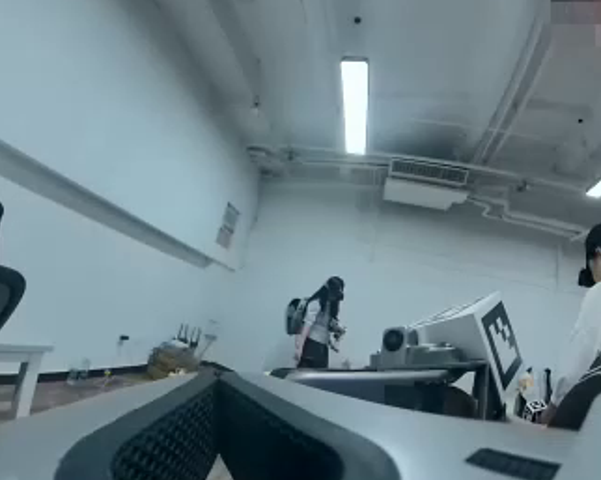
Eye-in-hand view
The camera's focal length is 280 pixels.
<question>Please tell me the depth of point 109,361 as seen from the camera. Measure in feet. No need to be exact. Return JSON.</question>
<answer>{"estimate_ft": 6}</answer>
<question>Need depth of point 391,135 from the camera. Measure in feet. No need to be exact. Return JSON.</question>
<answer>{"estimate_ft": 11}</answer>
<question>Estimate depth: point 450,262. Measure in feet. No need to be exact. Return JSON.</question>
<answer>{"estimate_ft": 12}</answer>
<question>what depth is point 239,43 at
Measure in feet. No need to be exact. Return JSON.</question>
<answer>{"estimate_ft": 7}</answer>
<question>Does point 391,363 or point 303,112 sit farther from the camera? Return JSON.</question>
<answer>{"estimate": "point 303,112"}</answer>
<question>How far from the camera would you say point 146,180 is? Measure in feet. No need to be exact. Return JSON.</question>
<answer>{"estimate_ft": 6}</answer>
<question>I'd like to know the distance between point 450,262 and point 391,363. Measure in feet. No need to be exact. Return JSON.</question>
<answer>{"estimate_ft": 13}</answer>
